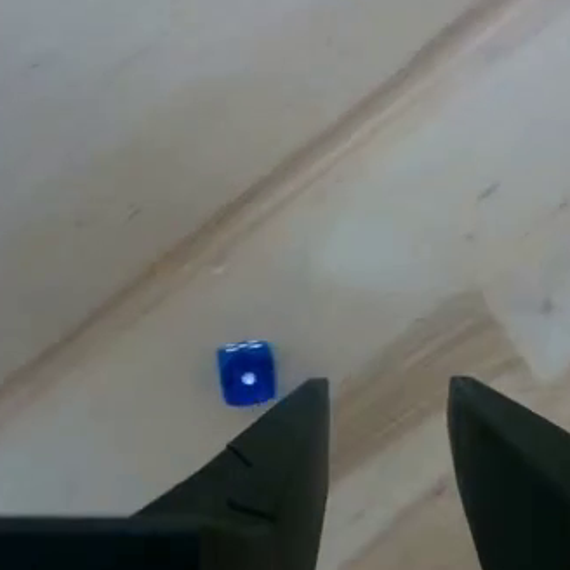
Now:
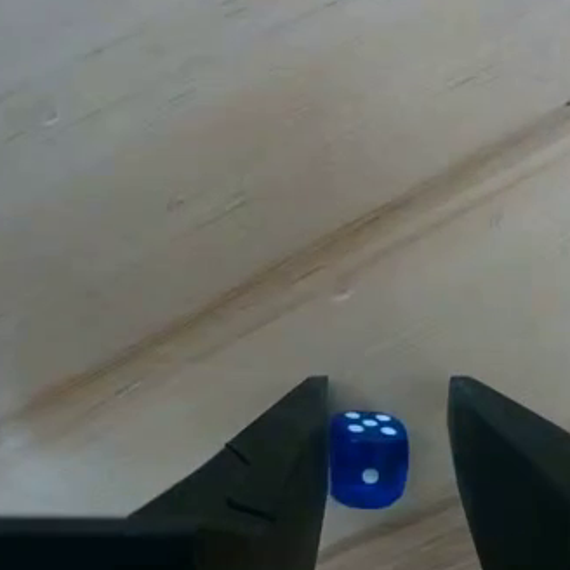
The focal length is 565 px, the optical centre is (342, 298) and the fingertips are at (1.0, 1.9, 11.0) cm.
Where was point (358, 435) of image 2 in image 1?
[233, 352]
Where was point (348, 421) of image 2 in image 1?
[227, 347]
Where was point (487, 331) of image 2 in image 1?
[330, 275]
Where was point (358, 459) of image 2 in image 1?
[238, 367]
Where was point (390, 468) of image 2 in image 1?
[264, 372]
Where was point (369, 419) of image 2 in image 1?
[243, 344]
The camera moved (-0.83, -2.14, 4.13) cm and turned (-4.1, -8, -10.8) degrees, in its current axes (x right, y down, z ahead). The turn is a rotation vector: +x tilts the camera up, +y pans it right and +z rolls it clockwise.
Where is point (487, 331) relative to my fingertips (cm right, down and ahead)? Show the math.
Same point in image 1: (330, 275)
Lens distortion: small
With the camera's turn undone = (330, 275) rotated by (4.1, 8, 10.8) degrees = (417, 240)
Parallax in y = 240 - 331 = -91 px
Pixels from centre = 240 - 298 = -58 px
Depth = (focal length * move down - pixels from centre * move ahead) / parallax = (565 * (-2.14) - (-58) * 4.13) / (-91) = (-1209.1 - (-239.54)) / (-91) = -969.56 / (-91) = 10.7 cm
Right of the camera = (x - centre x) * depth / focal length = (487 - 342) * 10.7 / 565 = 2.7 cm
Down from the camera = (y - centre y) * depth / focal length = (331 - 298) * 10.7 / 565 = 0.6 cm
From the fingertips = (right, down, depth) - fingertips = (2.7, 0.6, 10.7) - (1.0, 1.9, 11.0) = (1.7, -1.3, -0.3) cm
Is that point where the fingertips would close? maybe
